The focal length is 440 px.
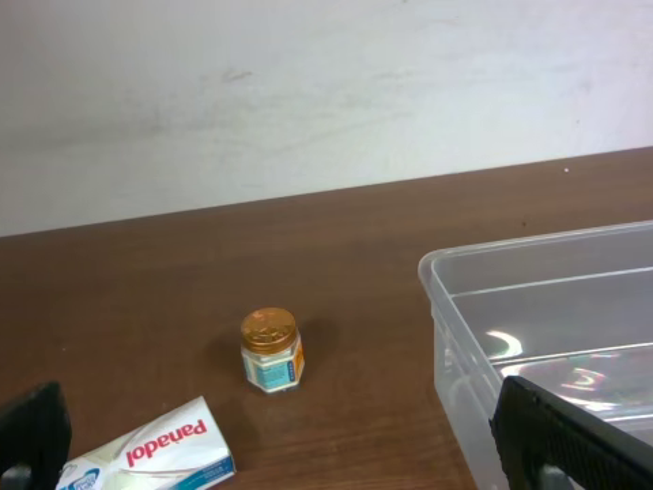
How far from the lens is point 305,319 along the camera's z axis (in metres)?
0.394

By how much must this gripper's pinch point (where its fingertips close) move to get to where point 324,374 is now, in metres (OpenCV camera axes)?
(0.008, 0.064, 0.238)

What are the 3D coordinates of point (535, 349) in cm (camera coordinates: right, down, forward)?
(14.7, 7.4, 32.7)

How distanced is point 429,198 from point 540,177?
6.16 inches

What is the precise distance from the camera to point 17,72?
52.0 centimetres

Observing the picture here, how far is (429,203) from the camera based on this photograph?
576mm

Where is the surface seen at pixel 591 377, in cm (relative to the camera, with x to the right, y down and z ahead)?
(17.6, 8.9, 31.1)

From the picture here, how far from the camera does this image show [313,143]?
2.012 feet

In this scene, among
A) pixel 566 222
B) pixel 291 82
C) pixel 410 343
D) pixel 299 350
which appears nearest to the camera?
pixel 299 350

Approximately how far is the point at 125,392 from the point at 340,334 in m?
0.178

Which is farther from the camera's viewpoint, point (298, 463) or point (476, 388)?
point (298, 463)

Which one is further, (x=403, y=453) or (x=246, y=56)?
(x=246, y=56)

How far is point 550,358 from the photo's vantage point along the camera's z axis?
32.8 cm

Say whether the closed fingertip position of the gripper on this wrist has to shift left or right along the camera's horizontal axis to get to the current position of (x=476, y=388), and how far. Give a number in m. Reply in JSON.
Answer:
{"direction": "right", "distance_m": 0.078}

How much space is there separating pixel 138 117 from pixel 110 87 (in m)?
0.048

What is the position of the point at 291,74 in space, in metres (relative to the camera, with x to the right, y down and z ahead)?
(-0.046, -0.220, 0.568)

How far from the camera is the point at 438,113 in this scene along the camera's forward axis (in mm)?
617

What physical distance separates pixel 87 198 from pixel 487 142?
0.575 metres

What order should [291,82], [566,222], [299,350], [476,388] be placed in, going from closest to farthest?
[476,388] → [299,350] → [566,222] → [291,82]

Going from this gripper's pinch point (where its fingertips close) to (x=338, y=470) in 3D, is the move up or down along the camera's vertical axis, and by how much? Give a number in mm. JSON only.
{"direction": "down", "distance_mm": 101}

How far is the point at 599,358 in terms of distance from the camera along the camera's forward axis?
1.067 feet

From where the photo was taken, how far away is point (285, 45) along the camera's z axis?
21.69 inches

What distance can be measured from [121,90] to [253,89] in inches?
6.72

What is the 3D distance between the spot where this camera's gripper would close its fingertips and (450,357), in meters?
0.197

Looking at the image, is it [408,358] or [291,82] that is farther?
[291,82]

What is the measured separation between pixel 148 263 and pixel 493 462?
0.406m

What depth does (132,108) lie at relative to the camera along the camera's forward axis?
0.559 m
